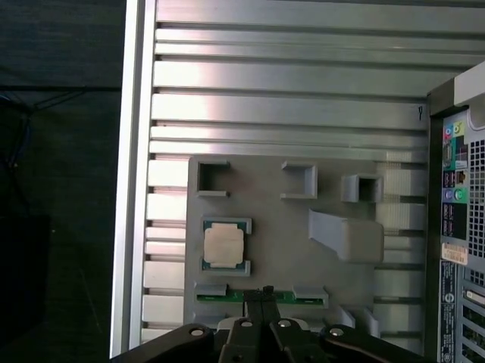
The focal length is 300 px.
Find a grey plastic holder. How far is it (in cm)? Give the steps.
Location: (364, 188)
Endpoints: (342, 188), (383, 188)
Span in the image = 383 - 342 = 41 px
True span ~ 4.3 cm
Depth = focal length * true span / span in the image = 300 * 4.3 / 41 = 31.5 cm
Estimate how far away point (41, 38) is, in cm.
125.7
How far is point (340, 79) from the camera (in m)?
0.358
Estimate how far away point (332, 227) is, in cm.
25.5
